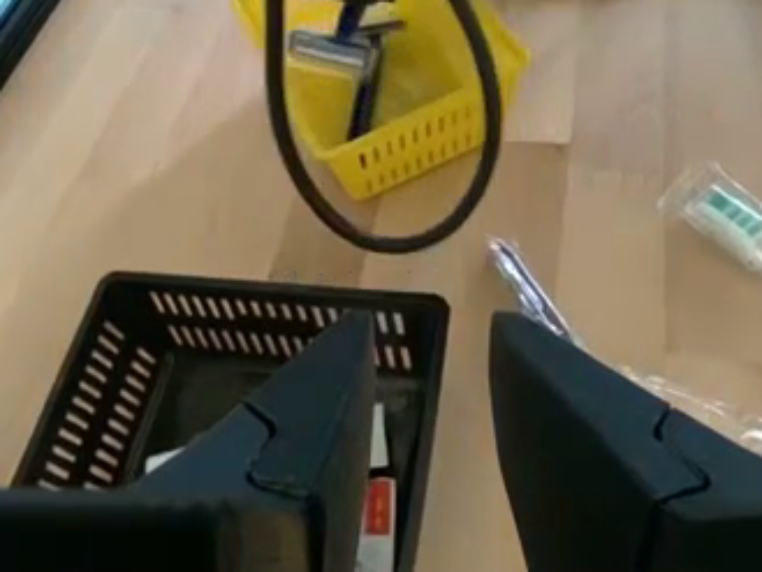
Tell me how the hand must move, in its own frame, to be at the black bin @ (167,367).
A) right 101 millimeters / up 134 millimeters / forward 212 millimeters B) right 101 millimeters / down 134 millimeters / forward 212 millimeters C) left 101 millimeters / up 134 millimeters / forward 212 millimeters D) left 101 millimeters / down 134 millimeters / forward 212 millimeters
D
